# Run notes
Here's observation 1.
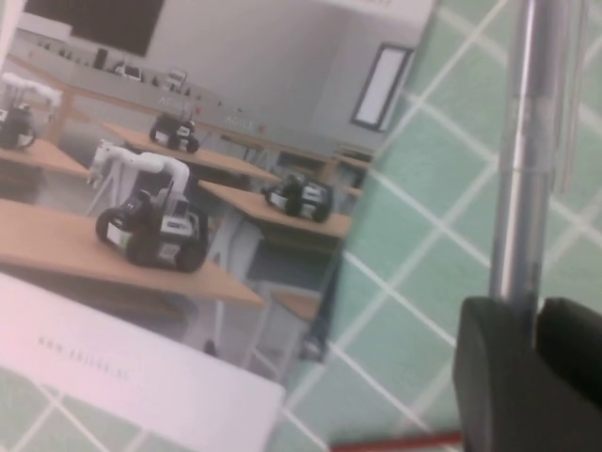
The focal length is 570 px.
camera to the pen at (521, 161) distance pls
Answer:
11.9 centimetres.
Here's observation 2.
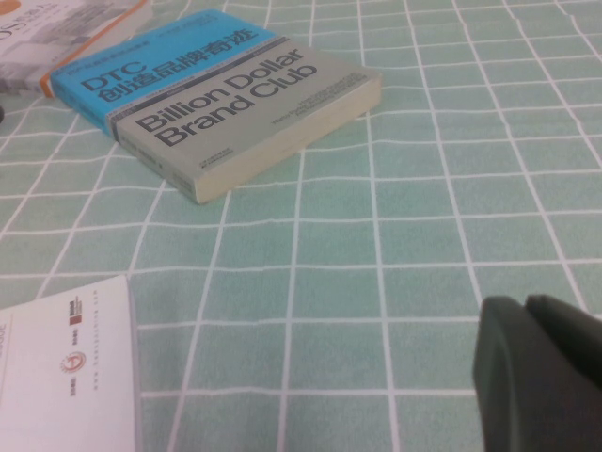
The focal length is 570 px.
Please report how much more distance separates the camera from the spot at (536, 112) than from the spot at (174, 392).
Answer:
15.1 centimetres.
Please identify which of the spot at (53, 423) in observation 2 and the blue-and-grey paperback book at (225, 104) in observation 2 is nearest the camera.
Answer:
The spot at (53, 423) in observation 2.
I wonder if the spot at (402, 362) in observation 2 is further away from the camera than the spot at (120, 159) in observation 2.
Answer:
No.
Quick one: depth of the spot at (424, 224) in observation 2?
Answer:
33.5 centimetres.
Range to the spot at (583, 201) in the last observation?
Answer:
33.8 centimetres.
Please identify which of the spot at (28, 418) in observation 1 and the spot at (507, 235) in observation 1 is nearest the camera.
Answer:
The spot at (507, 235) in observation 1.
